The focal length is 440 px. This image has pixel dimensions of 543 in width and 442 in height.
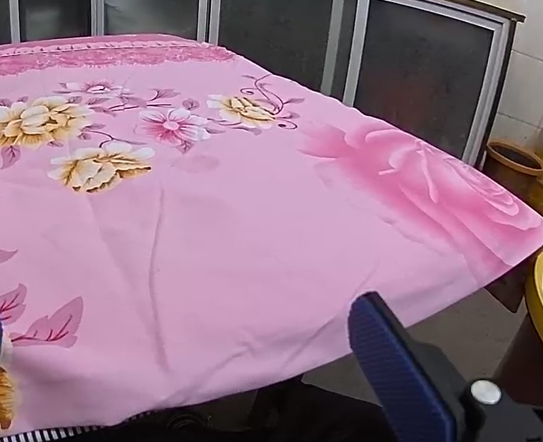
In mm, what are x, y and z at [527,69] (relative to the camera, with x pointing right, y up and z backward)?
(1204, 625, -1633)

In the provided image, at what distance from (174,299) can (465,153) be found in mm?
1428

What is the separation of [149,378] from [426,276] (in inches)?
8.24

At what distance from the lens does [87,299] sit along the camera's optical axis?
217 mm

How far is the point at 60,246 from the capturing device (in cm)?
25.1

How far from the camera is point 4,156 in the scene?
1.117 ft

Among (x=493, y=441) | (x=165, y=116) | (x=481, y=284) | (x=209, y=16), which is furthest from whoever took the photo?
(x=209, y=16)

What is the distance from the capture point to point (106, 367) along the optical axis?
0.188 meters

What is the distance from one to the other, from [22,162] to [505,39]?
1.399 m

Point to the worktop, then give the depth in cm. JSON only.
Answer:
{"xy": [105, 208], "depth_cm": 29.7}

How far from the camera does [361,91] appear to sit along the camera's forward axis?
4.857 ft

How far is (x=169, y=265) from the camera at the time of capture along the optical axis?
0.834 feet

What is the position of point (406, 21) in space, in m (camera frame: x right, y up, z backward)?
(0.481, 0.639, -1.294)

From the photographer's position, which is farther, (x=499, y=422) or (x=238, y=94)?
(x=238, y=94)

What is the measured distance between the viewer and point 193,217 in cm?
30.4

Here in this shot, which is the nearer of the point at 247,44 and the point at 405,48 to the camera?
the point at 405,48

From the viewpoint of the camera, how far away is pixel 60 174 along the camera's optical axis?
32.9 cm

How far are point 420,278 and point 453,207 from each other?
0.109 meters
